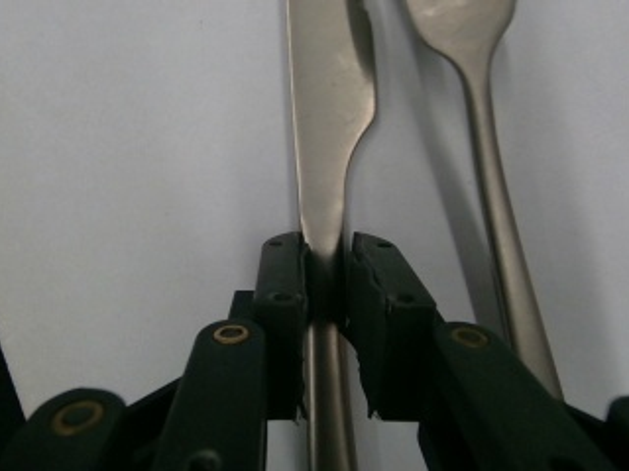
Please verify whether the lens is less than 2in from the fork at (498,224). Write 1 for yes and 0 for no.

0

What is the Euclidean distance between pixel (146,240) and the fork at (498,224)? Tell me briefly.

Around 3.3in, point to point.

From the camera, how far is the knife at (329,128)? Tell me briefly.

The knife at (329,128) sits about 3.5in away.

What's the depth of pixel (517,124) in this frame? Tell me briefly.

Looks like 4.5in.

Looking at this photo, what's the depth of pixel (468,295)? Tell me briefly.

4.2in or so.

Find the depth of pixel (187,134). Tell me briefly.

Roughly 4.2in.

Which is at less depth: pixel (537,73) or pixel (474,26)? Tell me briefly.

Pixel (474,26) is closest.

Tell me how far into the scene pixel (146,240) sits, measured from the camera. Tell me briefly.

Looks like 4.2in.

